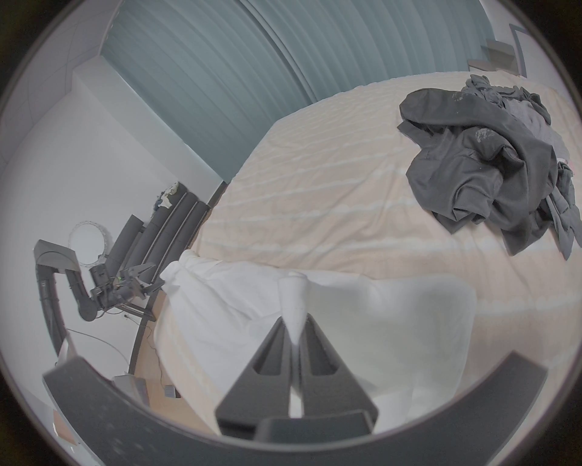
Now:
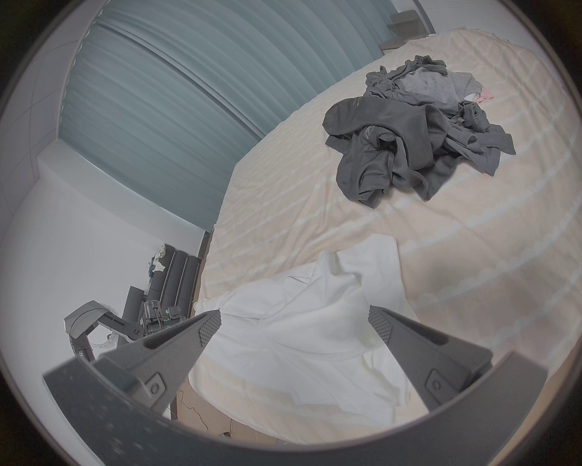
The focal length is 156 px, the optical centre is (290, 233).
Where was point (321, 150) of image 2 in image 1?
[390, 132]
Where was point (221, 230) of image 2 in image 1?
[238, 184]
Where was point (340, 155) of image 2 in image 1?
[417, 147]
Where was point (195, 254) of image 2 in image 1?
[206, 201]
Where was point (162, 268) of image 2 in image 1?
[168, 205]
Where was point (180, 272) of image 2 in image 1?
[185, 215]
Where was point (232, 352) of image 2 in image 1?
[203, 337]
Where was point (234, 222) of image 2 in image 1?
[255, 180]
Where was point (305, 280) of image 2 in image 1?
[328, 294]
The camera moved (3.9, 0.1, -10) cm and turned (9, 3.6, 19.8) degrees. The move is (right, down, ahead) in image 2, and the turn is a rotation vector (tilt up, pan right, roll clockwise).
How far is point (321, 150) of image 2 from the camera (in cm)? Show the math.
In image 1: (390, 132)
Lens distortion: too large to triangulate
Estimated depth ≈ 46.0 cm
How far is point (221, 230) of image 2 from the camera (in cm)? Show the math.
In image 1: (238, 184)
Lens distortion: small
Corrected for the turn = (238, 184) rotated by (-9, -3.6, -19.8) degrees = (219, 230)
Shift in x = 219 - 221 = -2 px, too small to triangulate
Estimated depth ≈ 72.8 cm
